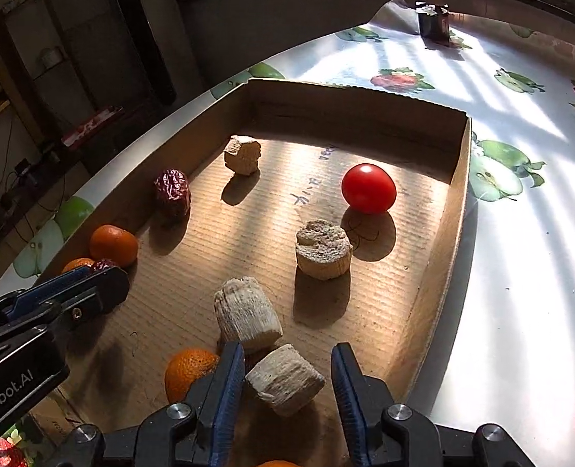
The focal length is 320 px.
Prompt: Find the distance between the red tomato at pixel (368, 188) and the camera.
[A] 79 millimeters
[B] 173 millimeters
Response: B

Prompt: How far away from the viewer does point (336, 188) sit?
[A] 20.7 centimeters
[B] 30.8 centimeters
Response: A

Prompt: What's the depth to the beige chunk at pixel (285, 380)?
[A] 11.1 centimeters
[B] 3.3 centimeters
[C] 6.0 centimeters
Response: A

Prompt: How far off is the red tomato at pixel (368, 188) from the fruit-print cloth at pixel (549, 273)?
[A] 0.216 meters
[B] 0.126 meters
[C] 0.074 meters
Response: B

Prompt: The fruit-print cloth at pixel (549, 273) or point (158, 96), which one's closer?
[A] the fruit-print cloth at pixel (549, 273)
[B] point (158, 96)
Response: A

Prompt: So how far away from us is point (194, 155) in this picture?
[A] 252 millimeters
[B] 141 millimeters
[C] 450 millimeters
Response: A

